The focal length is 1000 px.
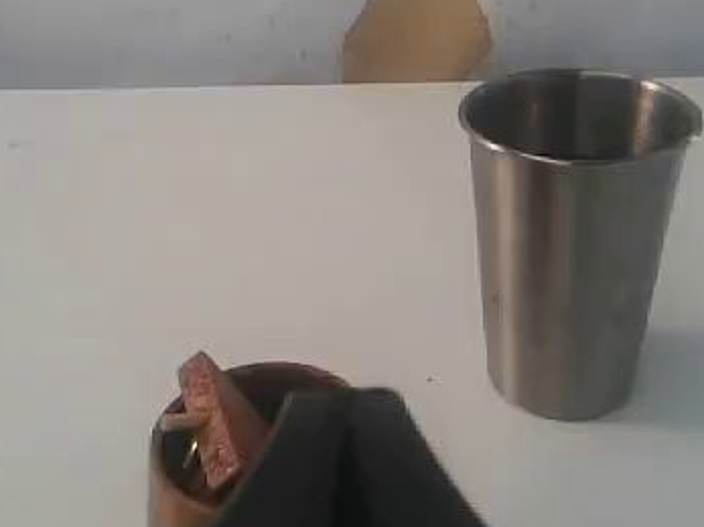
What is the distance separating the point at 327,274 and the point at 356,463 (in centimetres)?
41.8

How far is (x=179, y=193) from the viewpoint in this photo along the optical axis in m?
0.599

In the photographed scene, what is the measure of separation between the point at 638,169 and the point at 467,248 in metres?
0.196

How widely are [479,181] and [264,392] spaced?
0.119 meters

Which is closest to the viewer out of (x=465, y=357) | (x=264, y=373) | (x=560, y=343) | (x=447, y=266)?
(x=264, y=373)

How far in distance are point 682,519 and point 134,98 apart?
1.651 feet

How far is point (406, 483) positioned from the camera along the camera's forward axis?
0.094 metres

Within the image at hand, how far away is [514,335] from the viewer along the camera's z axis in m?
0.404

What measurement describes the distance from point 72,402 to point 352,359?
4.86 inches

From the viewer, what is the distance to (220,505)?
288 millimetres

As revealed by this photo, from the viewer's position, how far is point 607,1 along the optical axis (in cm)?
72.4

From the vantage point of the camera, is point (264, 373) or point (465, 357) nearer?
point (264, 373)

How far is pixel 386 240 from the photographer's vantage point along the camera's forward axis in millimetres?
545

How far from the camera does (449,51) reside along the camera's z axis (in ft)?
2.470

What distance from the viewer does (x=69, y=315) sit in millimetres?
491

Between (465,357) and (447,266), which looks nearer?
(465,357)

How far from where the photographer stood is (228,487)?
28.4cm

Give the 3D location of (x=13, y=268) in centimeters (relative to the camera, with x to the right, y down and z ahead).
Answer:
(-18.0, 0.3, 52.9)

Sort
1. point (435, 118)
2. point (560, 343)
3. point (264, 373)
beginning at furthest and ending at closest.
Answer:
point (435, 118), point (560, 343), point (264, 373)

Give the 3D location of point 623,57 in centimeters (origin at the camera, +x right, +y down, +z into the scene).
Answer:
(20.4, -15.5, 74.8)

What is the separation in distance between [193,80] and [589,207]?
490 millimetres

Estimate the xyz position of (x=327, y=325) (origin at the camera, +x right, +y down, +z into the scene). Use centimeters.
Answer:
(-1.2, 2.9, 47.7)

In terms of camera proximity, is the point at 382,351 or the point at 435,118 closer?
the point at 382,351
